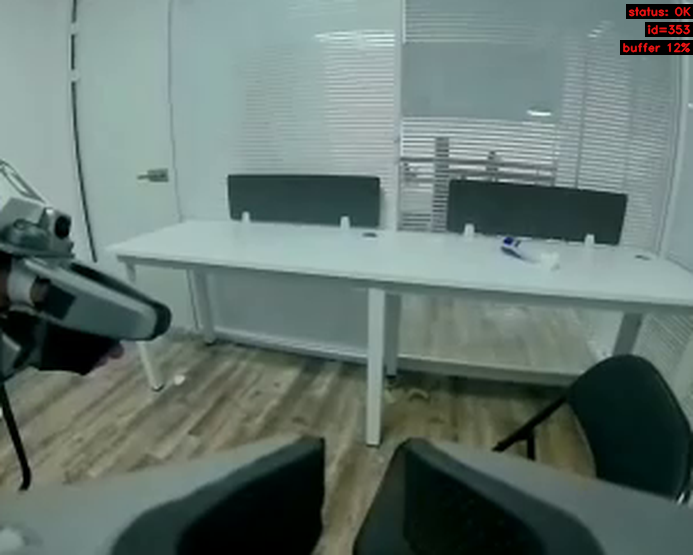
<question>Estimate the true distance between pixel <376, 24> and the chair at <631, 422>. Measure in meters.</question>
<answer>about 1.64m</answer>
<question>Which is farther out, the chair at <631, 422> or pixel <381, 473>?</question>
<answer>pixel <381, 473></answer>
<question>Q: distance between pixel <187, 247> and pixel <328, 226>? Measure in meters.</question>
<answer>about 0.64m</answer>
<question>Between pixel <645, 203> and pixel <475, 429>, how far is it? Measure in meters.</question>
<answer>about 1.25m</answer>
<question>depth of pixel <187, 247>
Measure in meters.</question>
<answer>about 1.35m</answer>
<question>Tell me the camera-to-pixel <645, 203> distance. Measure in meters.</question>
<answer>about 1.21m</answer>
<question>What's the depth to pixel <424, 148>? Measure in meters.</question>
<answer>about 1.43m</answer>
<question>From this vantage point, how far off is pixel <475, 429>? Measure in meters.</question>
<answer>about 1.37m</answer>
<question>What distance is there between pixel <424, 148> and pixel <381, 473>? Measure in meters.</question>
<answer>about 1.33m</answer>
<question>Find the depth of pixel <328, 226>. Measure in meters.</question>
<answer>about 1.64m</answer>
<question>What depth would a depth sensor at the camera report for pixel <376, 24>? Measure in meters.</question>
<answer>about 1.30m</answer>
